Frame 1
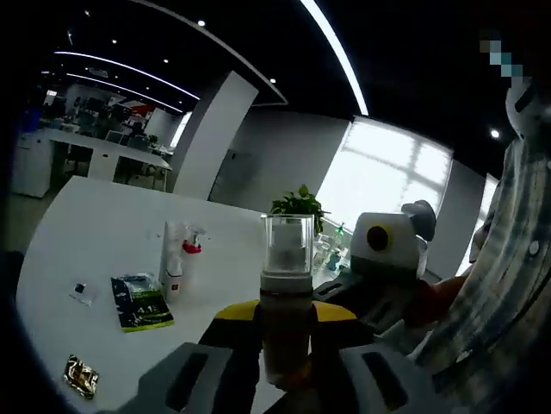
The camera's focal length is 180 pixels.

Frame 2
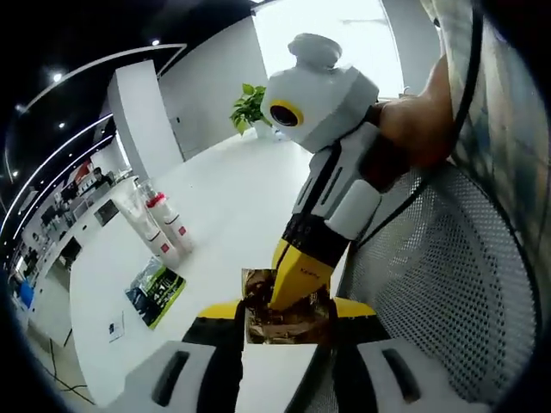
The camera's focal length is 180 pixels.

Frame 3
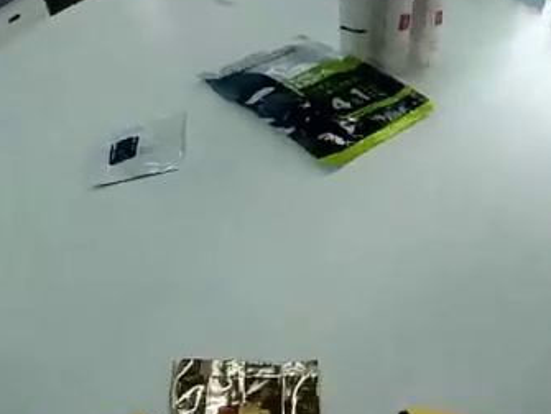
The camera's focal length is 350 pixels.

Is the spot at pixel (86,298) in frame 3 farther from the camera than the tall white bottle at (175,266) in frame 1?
No
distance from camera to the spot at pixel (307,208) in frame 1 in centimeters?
118 cm
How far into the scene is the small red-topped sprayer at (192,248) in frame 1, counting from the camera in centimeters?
34 cm
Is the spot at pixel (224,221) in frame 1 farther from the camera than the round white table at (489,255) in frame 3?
Yes
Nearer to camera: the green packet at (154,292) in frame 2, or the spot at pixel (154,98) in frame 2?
The green packet at (154,292) in frame 2
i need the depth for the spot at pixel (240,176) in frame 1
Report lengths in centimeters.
345 cm
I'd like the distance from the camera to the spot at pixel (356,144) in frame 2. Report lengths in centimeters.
9 cm
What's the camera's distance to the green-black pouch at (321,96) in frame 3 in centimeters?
25 cm
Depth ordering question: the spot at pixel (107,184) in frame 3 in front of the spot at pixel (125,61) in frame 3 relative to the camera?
Yes
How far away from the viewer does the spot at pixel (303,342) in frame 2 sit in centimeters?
10 cm
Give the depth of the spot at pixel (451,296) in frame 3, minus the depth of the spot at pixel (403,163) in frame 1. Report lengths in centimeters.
-199 cm
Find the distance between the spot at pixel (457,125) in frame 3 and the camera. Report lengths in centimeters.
23 cm
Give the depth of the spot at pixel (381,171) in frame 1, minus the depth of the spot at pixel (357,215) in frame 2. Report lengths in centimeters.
221 cm
